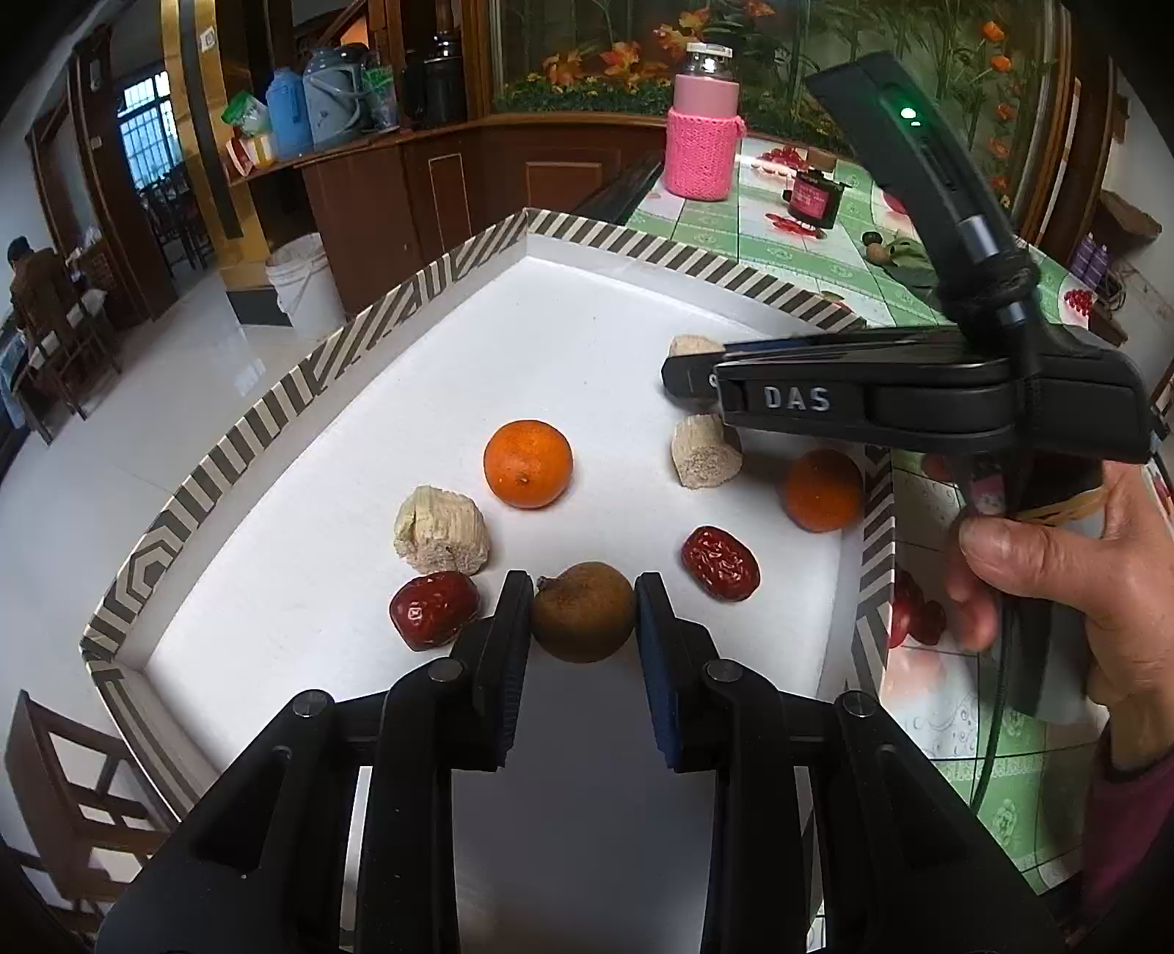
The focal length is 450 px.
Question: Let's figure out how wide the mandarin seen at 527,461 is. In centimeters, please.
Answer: I'd put it at 3.0 cm.

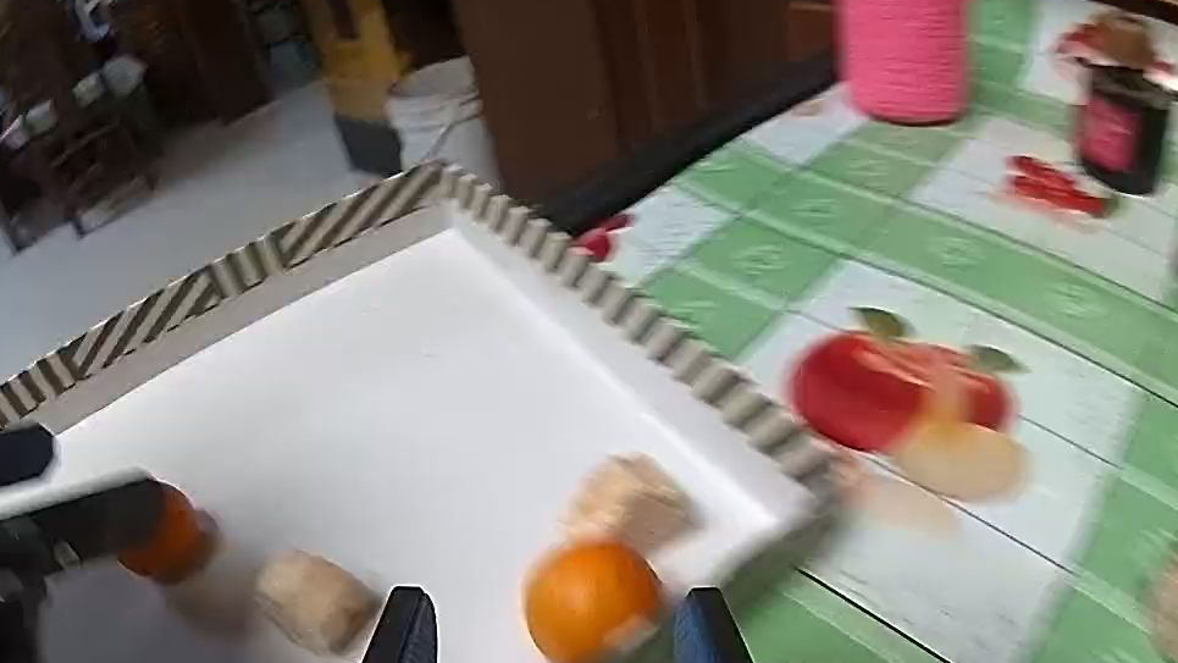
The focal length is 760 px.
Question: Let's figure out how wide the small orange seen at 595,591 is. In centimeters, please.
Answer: I'd put it at 3.2 cm.

